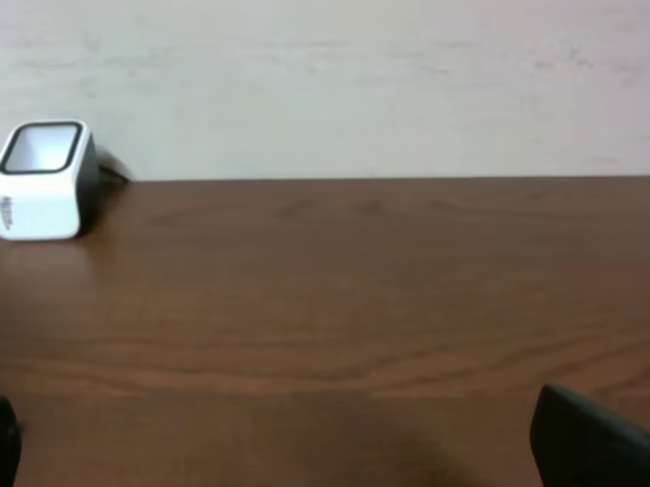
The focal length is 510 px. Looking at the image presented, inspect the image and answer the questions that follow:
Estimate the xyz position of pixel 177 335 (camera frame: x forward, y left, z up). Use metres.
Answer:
(0.355, 0.107, -0.067)

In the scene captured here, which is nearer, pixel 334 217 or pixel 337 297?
pixel 337 297

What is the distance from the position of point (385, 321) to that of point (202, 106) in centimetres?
32.3

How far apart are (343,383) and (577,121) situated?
17.36 inches

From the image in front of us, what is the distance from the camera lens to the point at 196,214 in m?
0.520

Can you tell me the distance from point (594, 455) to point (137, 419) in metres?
0.267

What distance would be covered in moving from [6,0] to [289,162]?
336mm

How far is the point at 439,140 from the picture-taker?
0.589 metres

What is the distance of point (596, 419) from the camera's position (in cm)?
8.3

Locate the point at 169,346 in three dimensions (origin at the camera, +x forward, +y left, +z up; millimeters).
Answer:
(345, 110, -73)

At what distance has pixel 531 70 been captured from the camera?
0.561 m

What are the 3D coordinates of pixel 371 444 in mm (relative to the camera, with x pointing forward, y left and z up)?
(286, -26, -114)

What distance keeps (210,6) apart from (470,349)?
0.404 meters

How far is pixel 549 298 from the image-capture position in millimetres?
414

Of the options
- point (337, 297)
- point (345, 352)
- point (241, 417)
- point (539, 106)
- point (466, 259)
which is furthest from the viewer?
point (539, 106)

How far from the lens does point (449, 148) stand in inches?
23.45

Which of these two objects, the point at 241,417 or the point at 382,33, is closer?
the point at 241,417

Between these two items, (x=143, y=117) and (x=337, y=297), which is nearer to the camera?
(x=337, y=297)

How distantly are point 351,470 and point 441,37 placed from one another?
43.7 cm

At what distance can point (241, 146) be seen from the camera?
0.573m

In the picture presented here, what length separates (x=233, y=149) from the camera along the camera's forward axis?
1.885 feet

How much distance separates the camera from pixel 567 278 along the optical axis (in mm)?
441

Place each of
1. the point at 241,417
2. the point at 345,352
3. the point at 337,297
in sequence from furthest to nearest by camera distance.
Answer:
the point at 337,297, the point at 345,352, the point at 241,417
